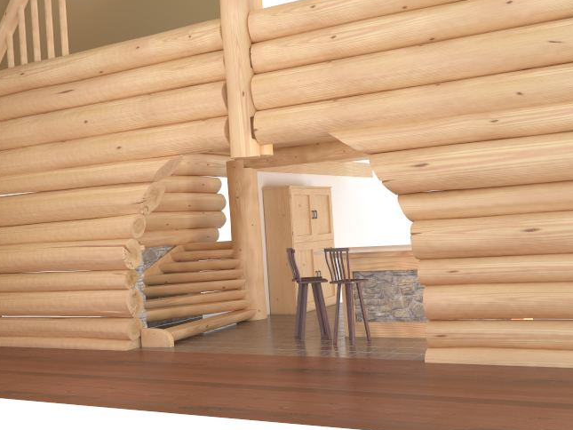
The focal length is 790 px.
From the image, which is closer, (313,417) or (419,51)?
(313,417)

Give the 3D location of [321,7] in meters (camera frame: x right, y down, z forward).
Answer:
(0.42, -2.55, 9.79)

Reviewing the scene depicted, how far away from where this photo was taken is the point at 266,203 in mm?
14977

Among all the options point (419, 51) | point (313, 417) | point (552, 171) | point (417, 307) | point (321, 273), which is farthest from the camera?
point (321, 273)

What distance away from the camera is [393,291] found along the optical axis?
11.2 meters

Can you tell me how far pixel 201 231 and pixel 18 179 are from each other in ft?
13.0

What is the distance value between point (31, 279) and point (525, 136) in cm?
771

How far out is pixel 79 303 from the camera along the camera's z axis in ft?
38.4

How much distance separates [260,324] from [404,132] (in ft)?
17.5

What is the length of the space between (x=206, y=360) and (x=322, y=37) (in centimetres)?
432

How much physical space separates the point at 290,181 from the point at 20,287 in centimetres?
599

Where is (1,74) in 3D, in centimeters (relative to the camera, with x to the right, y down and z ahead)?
(-461, -228, 1253)

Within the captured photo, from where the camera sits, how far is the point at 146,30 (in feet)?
50.6

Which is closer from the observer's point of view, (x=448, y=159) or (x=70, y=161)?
(x=448, y=159)

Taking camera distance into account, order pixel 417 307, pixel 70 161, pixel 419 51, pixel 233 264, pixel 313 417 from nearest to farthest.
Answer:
pixel 313 417 → pixel 419 51 → pixel 417 307 → pixel 70 161 → pixel 233 264

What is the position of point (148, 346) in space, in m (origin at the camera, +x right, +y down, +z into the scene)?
(-2.03, 1.94, 11.50)

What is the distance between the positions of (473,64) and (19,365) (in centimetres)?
697

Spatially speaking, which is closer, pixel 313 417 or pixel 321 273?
pixel 313 417

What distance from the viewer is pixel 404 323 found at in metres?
11.1

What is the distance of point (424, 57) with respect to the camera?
360 inches

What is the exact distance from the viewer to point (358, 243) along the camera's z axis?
18.9 m

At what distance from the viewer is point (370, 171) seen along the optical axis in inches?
779

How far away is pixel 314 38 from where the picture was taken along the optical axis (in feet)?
32.4
